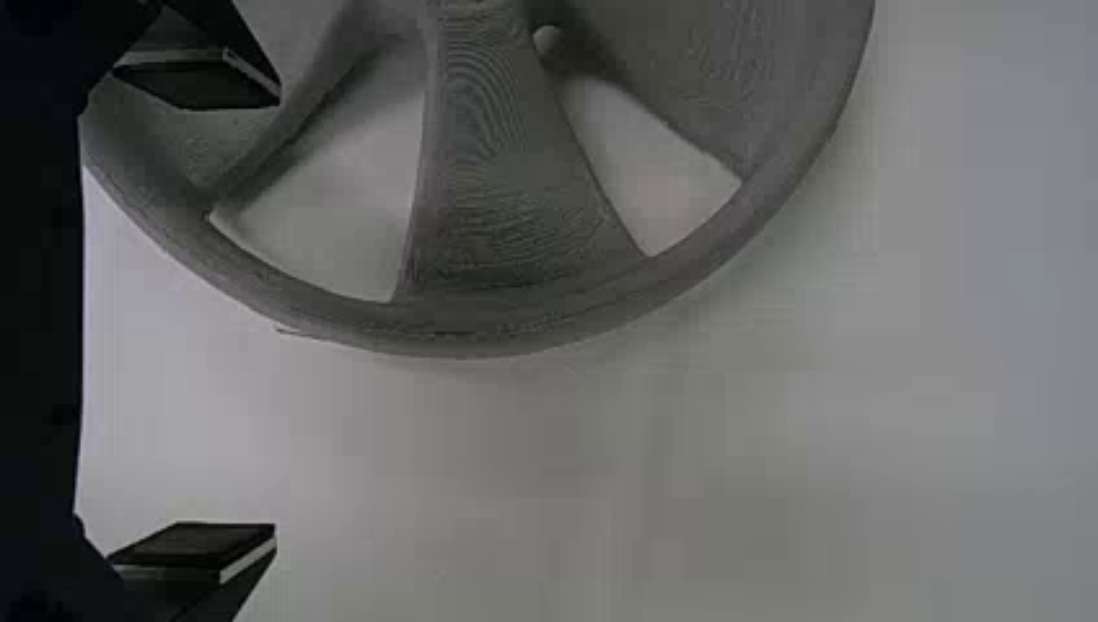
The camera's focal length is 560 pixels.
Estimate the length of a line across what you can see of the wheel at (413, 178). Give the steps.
True size ≈ 22.8 cm
Edge pixels: (97, 178), (801, 178)
Apparent size = 801 - 97 = 704 px
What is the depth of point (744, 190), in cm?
18.6
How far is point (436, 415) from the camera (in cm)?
22.3
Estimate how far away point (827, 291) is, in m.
0.23
